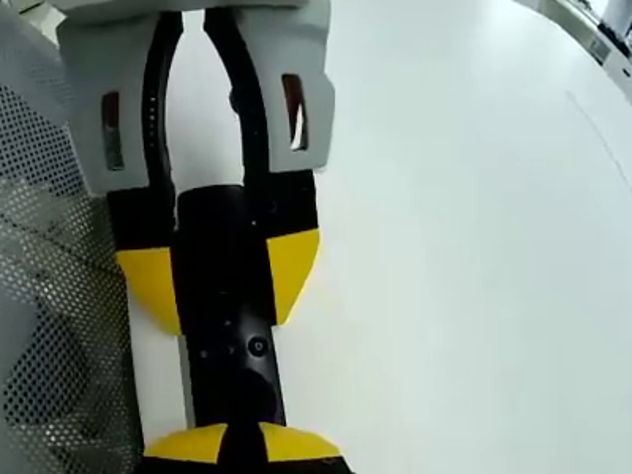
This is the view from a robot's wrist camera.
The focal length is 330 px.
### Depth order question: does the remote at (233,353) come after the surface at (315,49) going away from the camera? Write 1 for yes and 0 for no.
1

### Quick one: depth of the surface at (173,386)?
roughly 12.7cm

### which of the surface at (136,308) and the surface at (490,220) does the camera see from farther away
the surface at (490,220)

